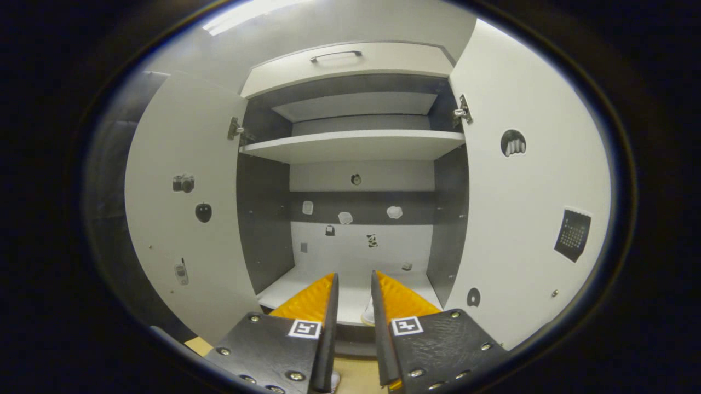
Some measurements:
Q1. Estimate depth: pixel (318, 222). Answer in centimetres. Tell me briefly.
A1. It's 62.9 cm away.

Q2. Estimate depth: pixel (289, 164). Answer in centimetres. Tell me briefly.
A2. It's 63.1 cm away.

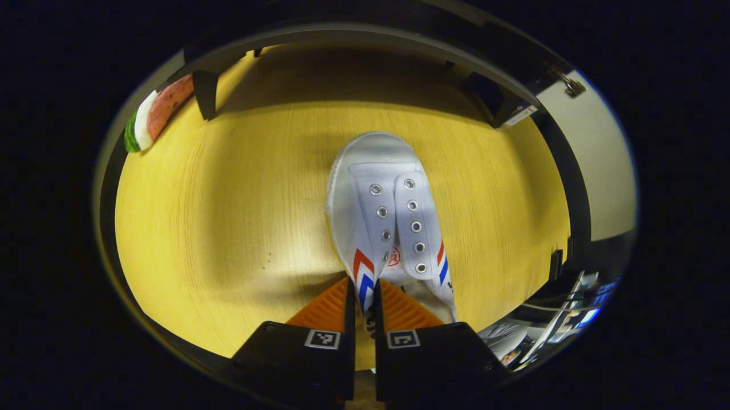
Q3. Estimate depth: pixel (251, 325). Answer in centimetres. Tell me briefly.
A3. It's 12.1 cm away.

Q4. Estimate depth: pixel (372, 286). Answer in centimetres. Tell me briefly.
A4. It's 12.2 cm away.

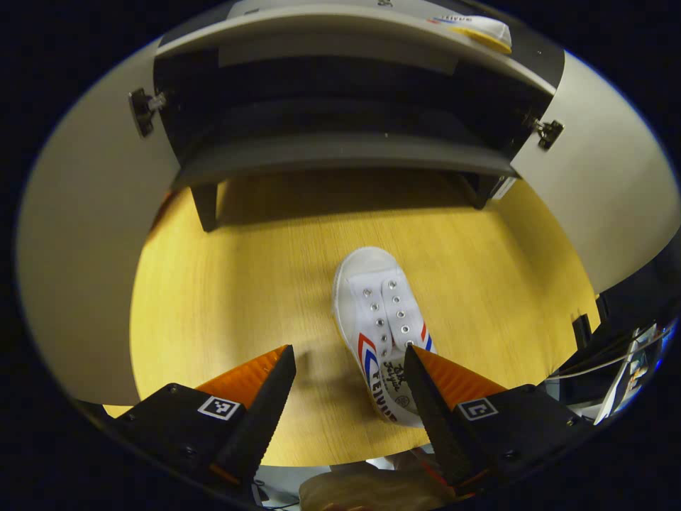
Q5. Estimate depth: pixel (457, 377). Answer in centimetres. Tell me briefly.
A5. It's 9.4 cm away.

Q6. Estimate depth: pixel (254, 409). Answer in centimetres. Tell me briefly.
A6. It's 7.3 cm away.

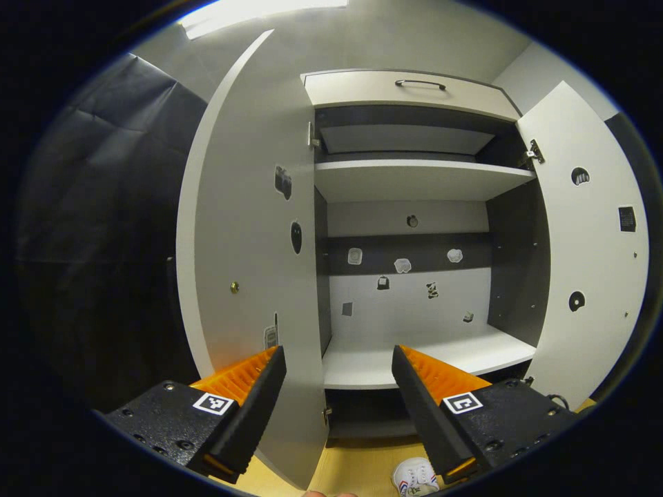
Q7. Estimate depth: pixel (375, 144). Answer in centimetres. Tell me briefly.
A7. It's 63.1 cm away.

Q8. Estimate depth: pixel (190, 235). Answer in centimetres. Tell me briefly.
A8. It's 10.6 cm away.

